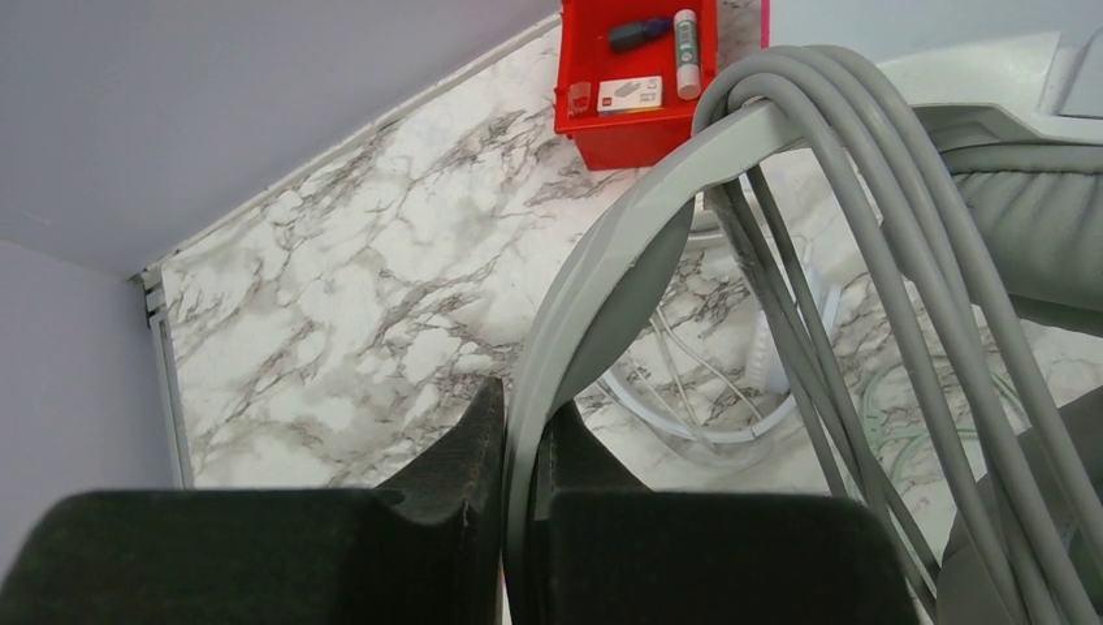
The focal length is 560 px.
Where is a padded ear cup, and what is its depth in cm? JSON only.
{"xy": [1028, 185], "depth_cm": 9.5}
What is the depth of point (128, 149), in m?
0.51
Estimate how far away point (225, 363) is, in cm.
55.6
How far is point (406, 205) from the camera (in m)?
0.55
